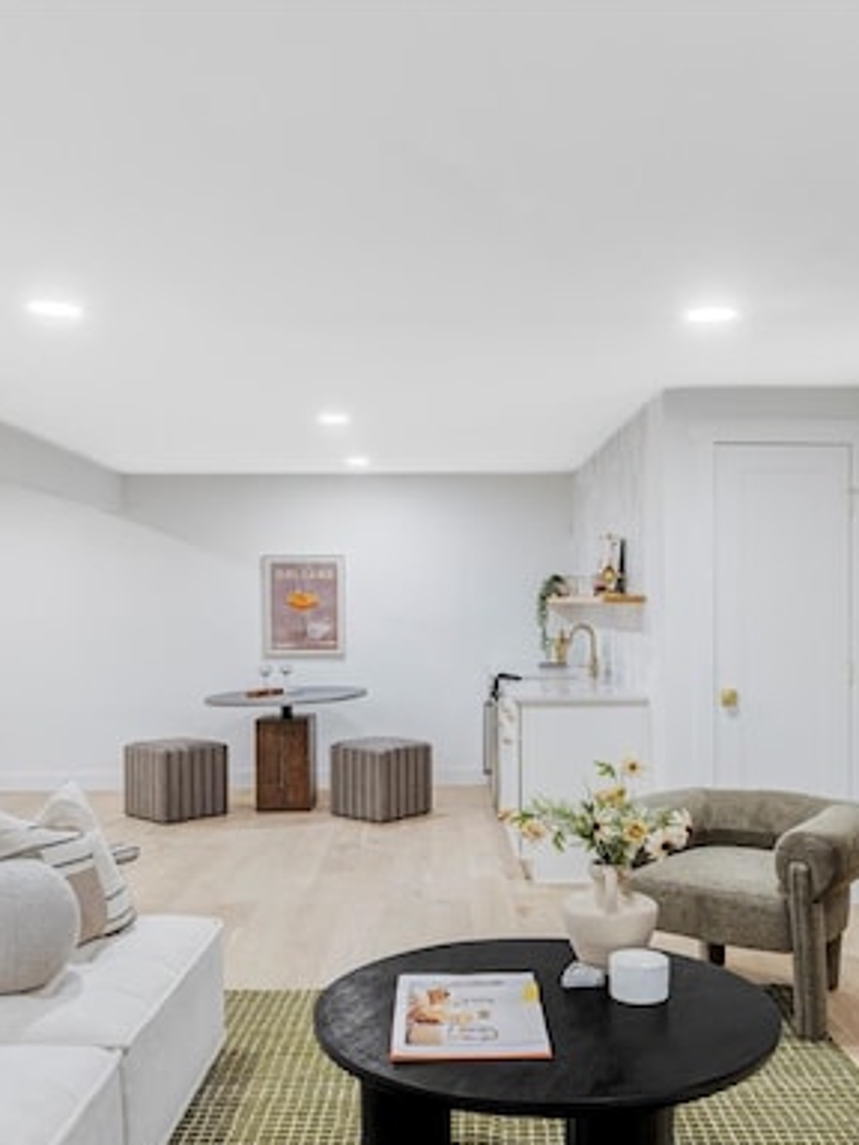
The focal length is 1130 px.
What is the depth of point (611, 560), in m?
6.289
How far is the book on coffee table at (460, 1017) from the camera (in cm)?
247.5
